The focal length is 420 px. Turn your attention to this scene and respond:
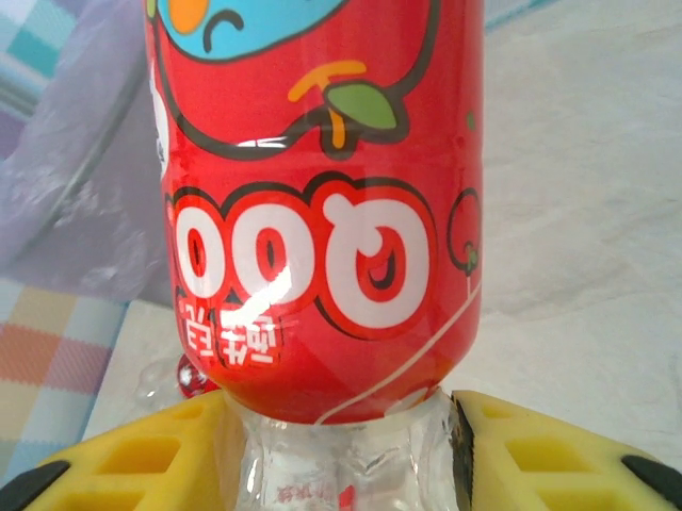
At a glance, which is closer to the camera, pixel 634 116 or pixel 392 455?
pixel 392 455

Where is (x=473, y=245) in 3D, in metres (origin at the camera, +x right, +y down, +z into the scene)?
(0.022, -0.002, 0.067)

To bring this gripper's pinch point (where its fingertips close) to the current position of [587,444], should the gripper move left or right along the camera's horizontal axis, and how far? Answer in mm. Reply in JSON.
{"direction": "right", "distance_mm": 39}

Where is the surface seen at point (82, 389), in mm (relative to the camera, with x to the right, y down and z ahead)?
(-468, 244, 766)

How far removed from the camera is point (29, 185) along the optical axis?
0.25m

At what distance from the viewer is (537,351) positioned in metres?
0.31

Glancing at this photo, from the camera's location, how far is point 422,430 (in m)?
0.07

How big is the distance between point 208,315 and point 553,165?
378mm

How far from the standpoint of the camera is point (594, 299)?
0.30m

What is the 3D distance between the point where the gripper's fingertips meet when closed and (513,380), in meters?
0.27

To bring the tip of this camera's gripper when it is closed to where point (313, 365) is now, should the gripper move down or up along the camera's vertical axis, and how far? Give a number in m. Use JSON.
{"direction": "up", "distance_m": 0.020}

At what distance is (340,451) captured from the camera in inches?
2.72

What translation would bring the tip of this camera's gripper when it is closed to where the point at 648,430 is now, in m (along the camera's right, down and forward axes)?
(0.190, 0.071, 0.161)

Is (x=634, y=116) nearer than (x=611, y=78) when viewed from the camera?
Yes

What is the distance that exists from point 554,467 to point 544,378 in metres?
0.26

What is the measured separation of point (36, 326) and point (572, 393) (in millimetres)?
815

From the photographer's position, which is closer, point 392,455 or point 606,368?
point 392,455

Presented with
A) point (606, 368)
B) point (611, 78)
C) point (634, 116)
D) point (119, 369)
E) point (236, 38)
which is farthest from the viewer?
point (119, 369)

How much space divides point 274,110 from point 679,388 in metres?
0.31

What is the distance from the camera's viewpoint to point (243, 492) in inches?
3.24

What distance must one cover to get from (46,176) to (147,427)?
0.24 m

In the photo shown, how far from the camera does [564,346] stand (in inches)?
11.89

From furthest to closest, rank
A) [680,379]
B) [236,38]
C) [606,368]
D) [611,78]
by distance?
1. [611,78]
2. [606,368]
3. [680,379]
4. [236,38]

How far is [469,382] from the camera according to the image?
1.097 ft

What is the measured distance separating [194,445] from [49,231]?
25.2 centimetres

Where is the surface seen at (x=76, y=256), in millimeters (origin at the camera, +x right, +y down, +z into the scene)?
(-173, -1, 277)

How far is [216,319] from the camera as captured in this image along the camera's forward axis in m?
0.06
